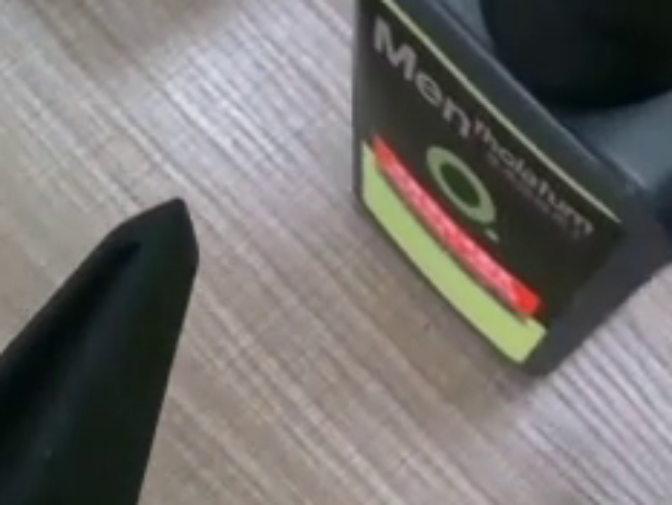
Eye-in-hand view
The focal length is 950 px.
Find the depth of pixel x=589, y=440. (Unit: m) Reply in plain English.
Pixel x=589, y=440 sits 0.209 meters from the camera.
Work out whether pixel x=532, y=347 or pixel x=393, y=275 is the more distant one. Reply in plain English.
Out of pixel x=532, y=347 and pixel x=393, y=275, the one further from the camera is pixel x=393, y=275.
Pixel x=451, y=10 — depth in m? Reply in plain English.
The camera's distance to pixel x=451, y=10 comes out to 0.131 meters.
